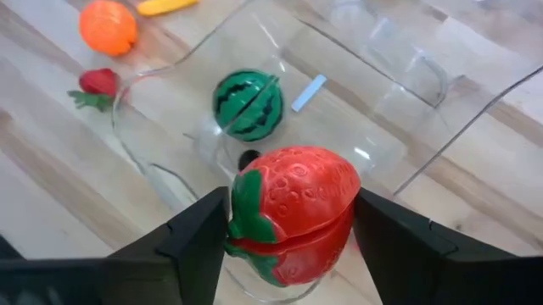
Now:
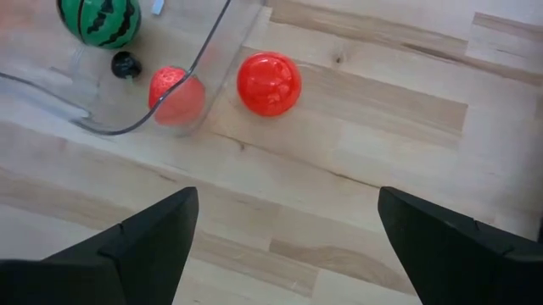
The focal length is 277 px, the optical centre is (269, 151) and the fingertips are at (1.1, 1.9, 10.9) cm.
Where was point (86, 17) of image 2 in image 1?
[246, 118]
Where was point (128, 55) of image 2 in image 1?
[255, 154]
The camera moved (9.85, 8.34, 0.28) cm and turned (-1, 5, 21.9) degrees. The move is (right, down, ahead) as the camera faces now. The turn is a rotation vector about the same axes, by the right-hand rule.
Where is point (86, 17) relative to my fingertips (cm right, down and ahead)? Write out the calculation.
Same point in image 1: (246, 118)
Lens distortion: small
Corrected for the turn = (246, 118) rotated by (1, -5, -21.9) degrees = (210, 128)
Disparity in x = 210 - 86 = 124 px
Pixels from centre = 210 - 269 = -59 px
Depth = (focal length × move right - pixels from centre × move ahead) / disparity = (277 × 9.85 - (-59) × 0.28) / 124 = (2728.45 - (-16.52)) / 124 = 2744.97 / 124 = 22.1 cm
Right of the camera ≈ -14.8 cm
Down from the camera ≈ -10.9 cm
From the fingertips = (right, down, depth) - fingertips = (-14.8, -10.9, 22.1) - (1.1, 1.9, 10.9) = (-15.9, -12.8, 11.2) cm
Is that point where the fingertips would close? no
